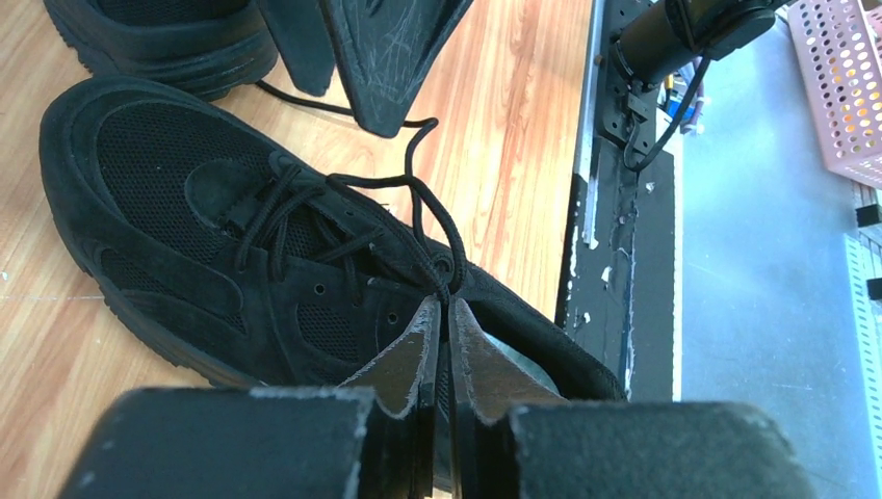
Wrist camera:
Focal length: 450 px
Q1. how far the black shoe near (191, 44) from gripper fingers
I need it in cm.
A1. 16.4 centimeters

